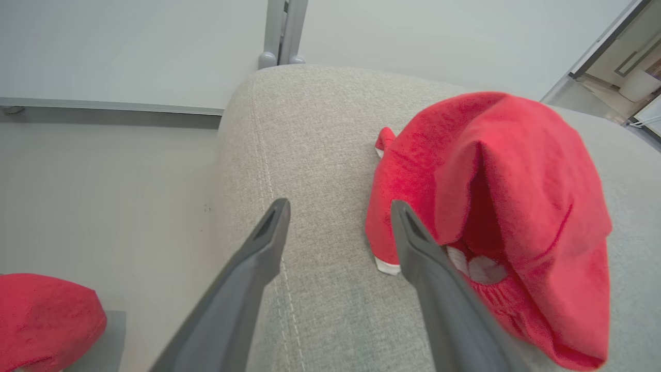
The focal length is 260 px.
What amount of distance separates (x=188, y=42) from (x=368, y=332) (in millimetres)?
602

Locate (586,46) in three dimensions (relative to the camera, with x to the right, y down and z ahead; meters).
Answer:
(0.849, -0.458, 0.784)

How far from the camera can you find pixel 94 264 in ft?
1.335

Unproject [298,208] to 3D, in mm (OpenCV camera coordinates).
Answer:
(-24, 18, 191)

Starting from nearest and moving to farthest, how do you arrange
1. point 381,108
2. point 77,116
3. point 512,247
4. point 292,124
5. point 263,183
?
point 512,247, point 263,183, point 292,124, point 381,108, point 77,116

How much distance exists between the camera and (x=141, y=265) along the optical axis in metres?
0.428

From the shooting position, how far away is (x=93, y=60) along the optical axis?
0.474m

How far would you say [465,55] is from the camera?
2.298 ft

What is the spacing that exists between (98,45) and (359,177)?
588 millimetres

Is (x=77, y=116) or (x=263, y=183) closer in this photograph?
(x=263, y=183)

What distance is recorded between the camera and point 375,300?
150 millimetres

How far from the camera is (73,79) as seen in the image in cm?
48.7

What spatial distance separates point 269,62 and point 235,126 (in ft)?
1.173

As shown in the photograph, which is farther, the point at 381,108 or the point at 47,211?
the point at 47,211

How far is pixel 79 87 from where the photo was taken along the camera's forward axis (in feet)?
1.640

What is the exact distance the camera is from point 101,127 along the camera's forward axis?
0.585 m

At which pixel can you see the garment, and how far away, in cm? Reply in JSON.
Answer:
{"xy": [506, 206], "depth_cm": 10.9}

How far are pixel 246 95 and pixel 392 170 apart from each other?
22.1 centimetres

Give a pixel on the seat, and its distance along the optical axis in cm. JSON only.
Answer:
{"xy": [310, 154], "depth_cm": 22.2}
